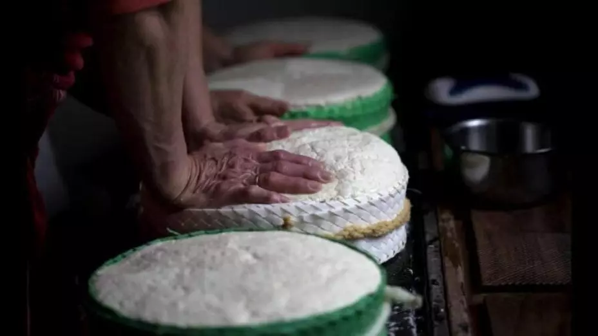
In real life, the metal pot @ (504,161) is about 0.6 feet long.
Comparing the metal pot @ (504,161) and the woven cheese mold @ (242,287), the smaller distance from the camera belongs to the woven cheese mold.
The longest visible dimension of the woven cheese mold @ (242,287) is 1.0 feet.
